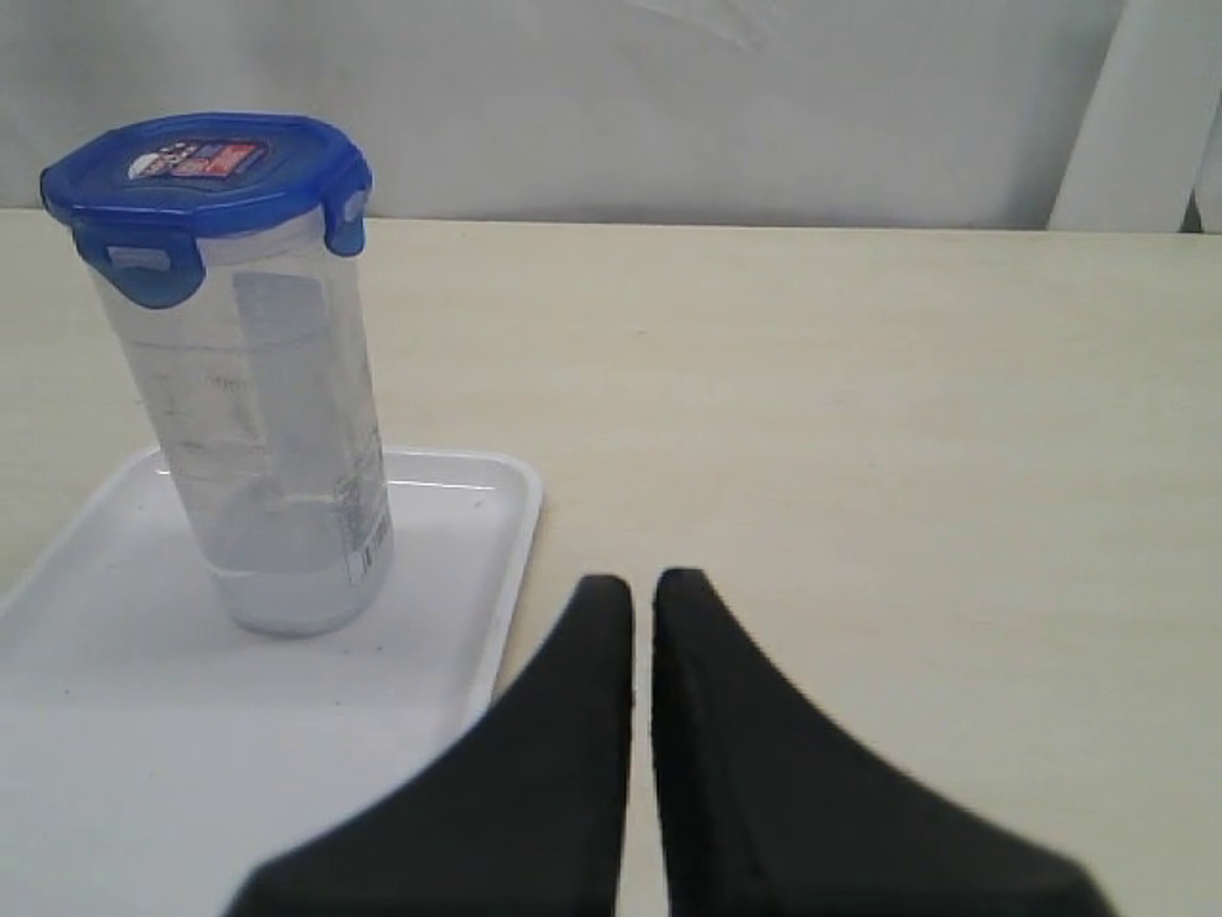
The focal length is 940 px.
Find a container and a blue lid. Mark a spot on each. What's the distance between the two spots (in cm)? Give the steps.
Container: at (218, 224), depth ≈ 25.1 cm
Blue lid: at (167, 182), depth ≈ 26.5 cm
Difference in the image plane ≈ 2.5 cm
Depth difference = 26.5 - 25.1 = 1.4 cm
Total distance = √(difference in the image plane² + depth difference²) = √(2.5² + 1.4²) = 2.9 cm
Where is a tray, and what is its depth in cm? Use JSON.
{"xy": [180, 746], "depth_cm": 32.4}
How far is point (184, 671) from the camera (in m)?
0.35
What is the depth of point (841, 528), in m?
0.42
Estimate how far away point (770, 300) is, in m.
0.61
